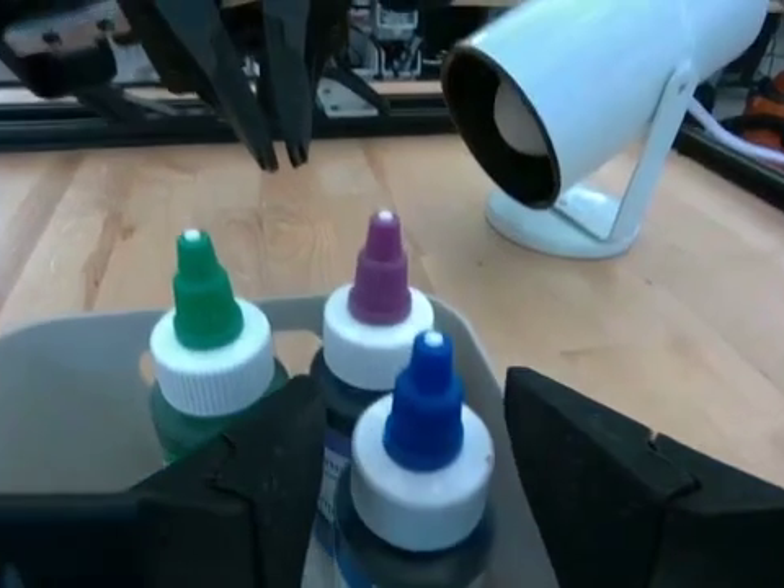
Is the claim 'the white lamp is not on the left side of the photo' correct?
Yes.
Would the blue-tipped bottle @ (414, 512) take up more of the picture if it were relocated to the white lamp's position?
No.
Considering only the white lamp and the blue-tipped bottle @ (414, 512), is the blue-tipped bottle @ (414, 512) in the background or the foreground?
The foreground.
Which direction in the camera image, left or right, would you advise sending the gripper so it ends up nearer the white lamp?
Right.
